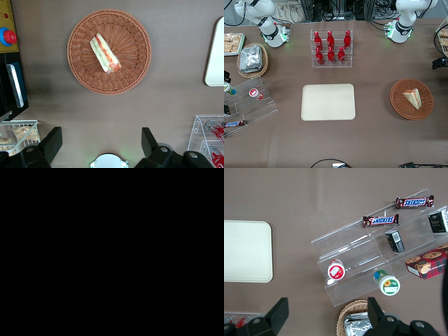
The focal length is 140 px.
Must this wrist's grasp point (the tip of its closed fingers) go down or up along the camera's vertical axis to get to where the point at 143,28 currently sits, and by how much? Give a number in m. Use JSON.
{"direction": "up", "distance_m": 0.240}

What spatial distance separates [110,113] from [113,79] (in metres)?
0.167

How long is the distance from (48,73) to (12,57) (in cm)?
12.8

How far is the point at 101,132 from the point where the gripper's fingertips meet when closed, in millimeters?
516

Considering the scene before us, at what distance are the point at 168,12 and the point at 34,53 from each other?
519mm

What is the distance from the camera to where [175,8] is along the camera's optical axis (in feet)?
1.548

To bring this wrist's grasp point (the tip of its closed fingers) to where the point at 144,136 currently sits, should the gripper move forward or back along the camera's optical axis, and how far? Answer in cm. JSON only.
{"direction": "back", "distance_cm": 3.0}

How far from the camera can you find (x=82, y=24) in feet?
1.460

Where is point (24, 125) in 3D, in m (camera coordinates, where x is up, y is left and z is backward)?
(-0.185, 0.408, -0.623)

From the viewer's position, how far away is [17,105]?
475 millimetres

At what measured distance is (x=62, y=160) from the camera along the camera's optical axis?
709mm

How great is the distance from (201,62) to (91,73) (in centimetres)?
43.9

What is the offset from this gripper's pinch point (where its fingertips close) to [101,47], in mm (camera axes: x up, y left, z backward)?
(178, 25, -281)

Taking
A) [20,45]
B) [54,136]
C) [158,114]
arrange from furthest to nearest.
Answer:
[158,114], [20,45], [54,136]

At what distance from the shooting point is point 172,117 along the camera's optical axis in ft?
2.035

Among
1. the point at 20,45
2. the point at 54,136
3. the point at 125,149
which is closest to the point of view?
the point at 54,136

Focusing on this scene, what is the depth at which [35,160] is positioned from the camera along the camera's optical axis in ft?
0.291

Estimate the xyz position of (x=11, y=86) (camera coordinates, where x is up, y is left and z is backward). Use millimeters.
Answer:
(-3, 348, -462)

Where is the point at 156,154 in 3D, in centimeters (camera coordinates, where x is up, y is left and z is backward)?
(-5.0, -3.2, -9.9)

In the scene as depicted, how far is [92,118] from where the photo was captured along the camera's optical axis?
623 millimetres

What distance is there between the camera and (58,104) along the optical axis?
0.599 meters

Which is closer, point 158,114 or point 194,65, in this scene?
point 194,65

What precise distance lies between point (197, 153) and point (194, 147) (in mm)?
728

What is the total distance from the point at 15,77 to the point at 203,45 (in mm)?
681

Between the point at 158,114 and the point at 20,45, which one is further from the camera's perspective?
the point at 158,114

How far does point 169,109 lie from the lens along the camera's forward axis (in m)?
0.607
